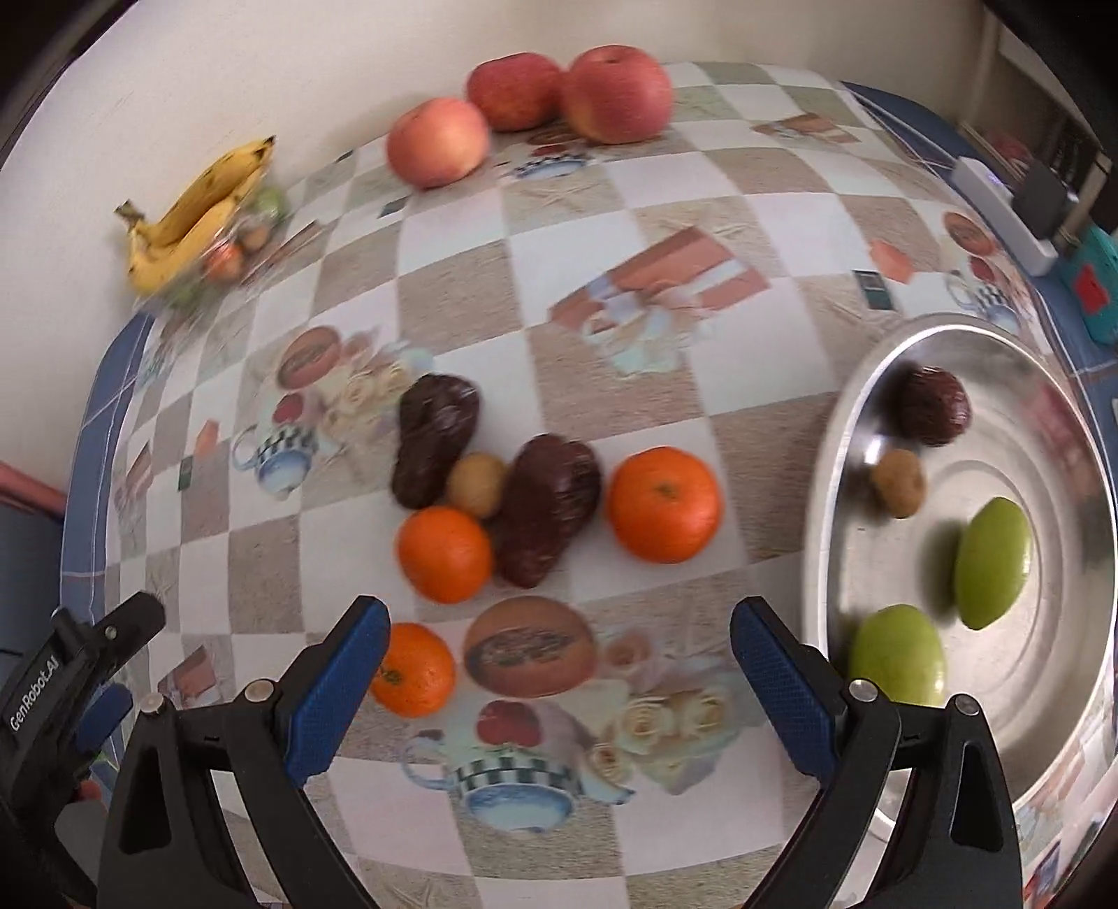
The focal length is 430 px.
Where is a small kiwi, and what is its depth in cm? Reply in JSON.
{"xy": [477, 484], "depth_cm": 15.1}
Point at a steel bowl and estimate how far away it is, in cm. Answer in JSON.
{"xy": [853, 392], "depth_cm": 12.3}
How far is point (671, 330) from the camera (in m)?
0.175
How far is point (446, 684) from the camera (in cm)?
13.7
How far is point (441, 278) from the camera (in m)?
0.206
